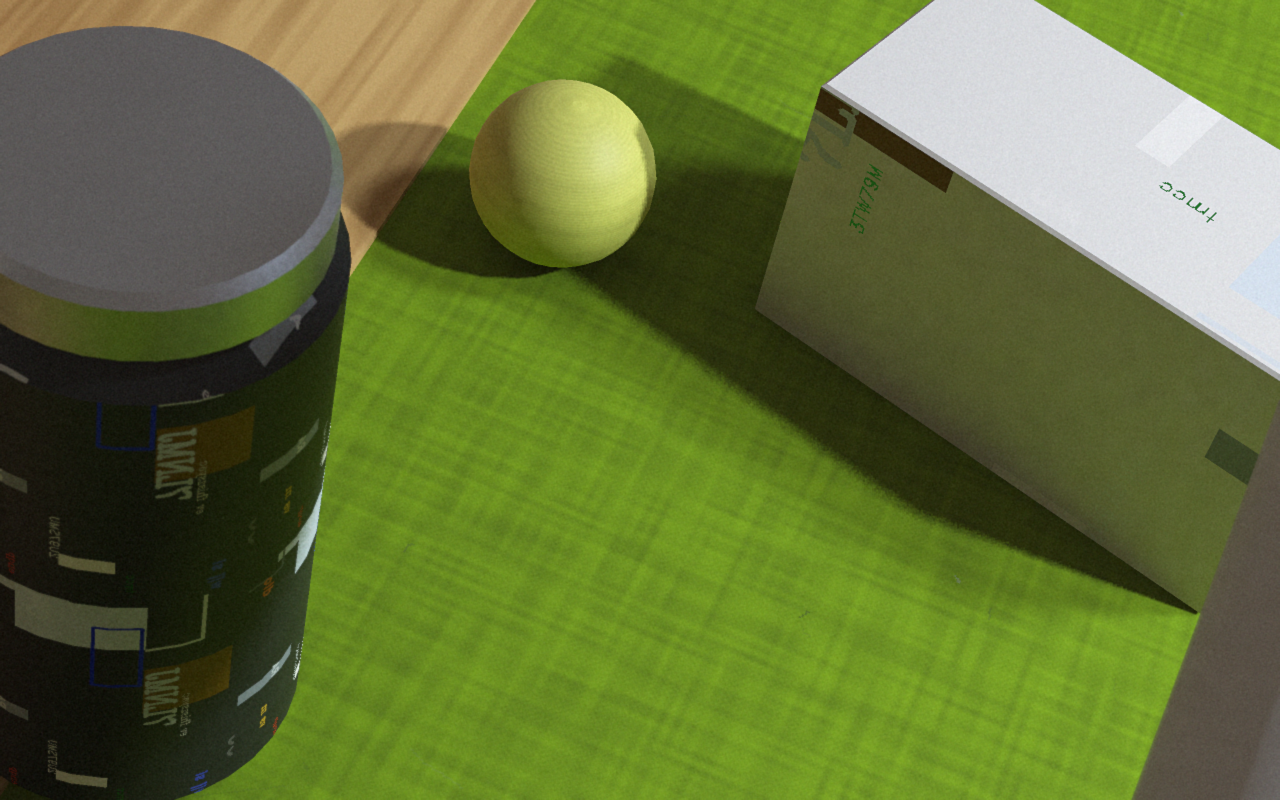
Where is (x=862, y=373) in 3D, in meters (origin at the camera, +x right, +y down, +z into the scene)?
(0.051, -0.006, 0.591)

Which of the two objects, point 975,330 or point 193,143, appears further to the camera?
point 975,330

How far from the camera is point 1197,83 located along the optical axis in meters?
0.689

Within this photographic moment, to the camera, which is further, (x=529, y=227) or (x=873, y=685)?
(x=529, y=227)

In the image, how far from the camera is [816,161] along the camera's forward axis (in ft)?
1.850

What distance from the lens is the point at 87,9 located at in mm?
629

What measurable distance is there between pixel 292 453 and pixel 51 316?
5.5 cm

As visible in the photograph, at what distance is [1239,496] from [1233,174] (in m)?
0.071

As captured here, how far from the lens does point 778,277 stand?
23.28 inches

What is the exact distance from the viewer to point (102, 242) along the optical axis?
38.7 centimetres

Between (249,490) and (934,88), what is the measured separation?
0.665 ft

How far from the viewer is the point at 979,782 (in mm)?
524

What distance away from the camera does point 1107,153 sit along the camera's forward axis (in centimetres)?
55.2

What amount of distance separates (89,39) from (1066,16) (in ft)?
1.153

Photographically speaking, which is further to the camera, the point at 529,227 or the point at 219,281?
the point at 529,227

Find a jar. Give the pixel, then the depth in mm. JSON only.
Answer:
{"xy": [158, 405], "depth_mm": 394}

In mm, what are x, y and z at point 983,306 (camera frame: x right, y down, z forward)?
(74, -20, 555)

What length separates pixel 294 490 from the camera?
0.435m
